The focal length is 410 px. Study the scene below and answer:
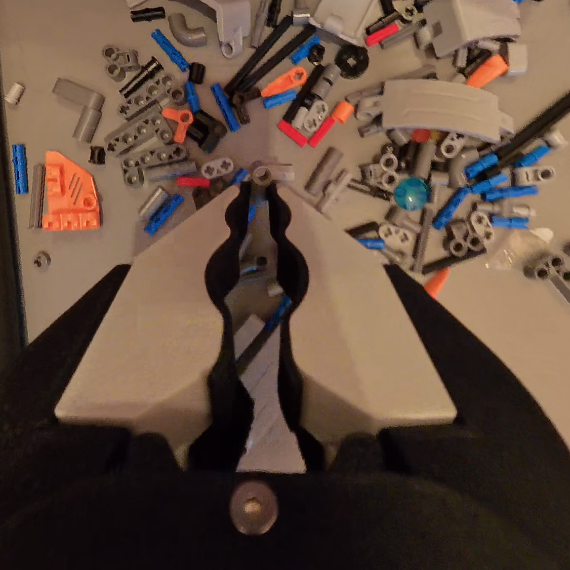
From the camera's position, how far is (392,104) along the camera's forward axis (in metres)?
0.176

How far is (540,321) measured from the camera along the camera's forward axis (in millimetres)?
205

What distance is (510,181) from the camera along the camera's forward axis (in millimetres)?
194

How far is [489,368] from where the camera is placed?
0.077 metres

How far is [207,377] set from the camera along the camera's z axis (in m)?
0.072

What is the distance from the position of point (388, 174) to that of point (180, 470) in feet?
0.522

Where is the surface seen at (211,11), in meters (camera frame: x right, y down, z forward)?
(-0.036, -0.134, 0.178)

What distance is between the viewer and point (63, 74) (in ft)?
0.588

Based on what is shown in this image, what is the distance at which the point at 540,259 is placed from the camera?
195 millimetres

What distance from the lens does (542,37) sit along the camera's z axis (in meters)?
0.186

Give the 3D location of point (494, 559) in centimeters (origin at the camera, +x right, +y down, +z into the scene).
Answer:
(2.3, 2.9, 5.2)

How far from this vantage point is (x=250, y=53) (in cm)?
18.2

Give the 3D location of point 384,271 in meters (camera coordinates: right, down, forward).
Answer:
(0.022, -0.004, 0.095)
